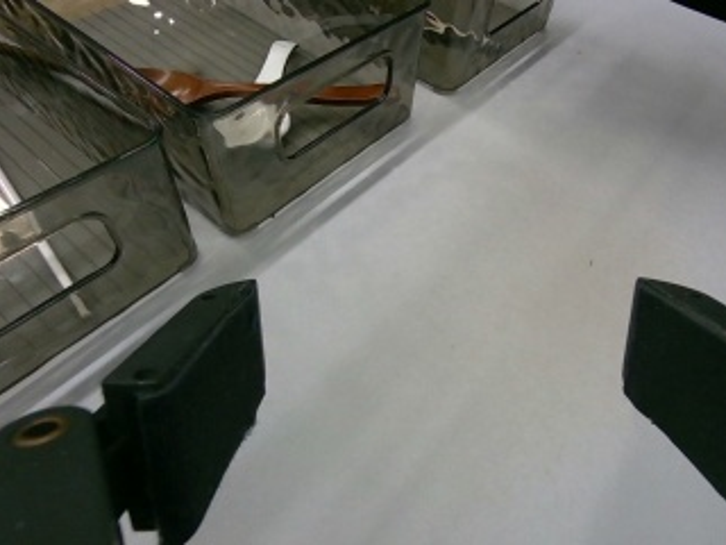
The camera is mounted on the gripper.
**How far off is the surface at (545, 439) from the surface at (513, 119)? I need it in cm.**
It's about 22 cm.

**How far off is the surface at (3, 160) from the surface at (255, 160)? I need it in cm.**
It's about 16 cm.

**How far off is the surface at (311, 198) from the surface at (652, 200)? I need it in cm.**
It's about 21 cm.

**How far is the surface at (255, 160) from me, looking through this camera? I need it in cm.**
That's 23 cm.

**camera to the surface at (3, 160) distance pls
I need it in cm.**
Around 28 cm.

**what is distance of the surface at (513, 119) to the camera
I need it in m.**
Close to 0.33 m.

